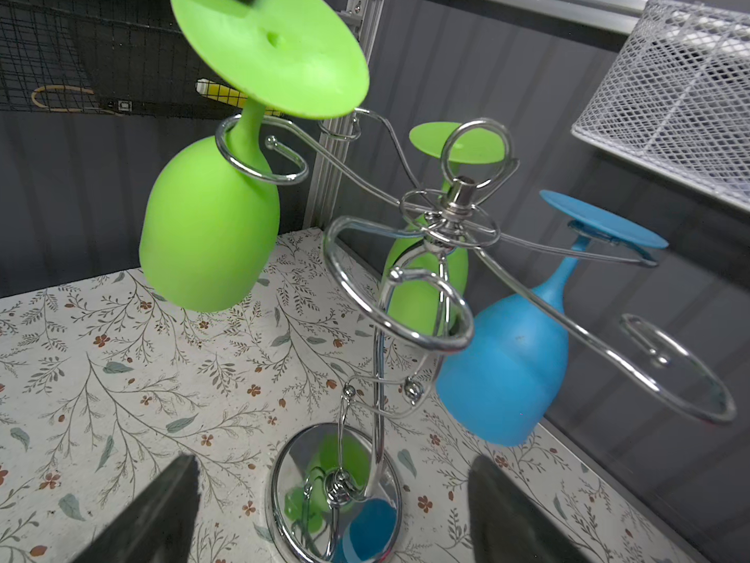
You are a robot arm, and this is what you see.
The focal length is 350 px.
distance camera the rack located at 458,207
In inches, please. Number only.
7.7
alignment move for the rack located at 458,207? In inches, please. Number only. Positive means right and up.
(+2.8, +1.2)
